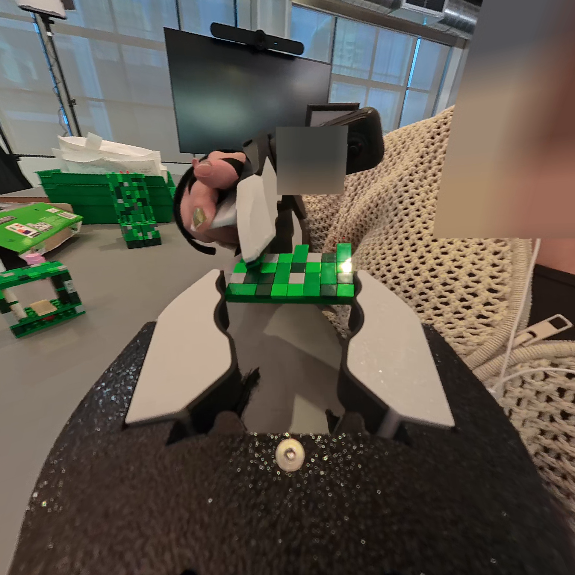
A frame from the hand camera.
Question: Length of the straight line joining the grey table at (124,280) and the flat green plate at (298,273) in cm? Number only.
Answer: 38.4

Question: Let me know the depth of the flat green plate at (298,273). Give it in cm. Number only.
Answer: 12.6

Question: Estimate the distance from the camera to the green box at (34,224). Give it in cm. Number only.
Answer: 44.6

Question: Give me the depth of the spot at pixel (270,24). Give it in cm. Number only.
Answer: 306.1

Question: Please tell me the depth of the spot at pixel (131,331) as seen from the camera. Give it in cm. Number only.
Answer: 28.5

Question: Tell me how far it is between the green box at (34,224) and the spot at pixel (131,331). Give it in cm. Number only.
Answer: 36.8

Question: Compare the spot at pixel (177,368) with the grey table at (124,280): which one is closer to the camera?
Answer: spot at pixel (177,368)

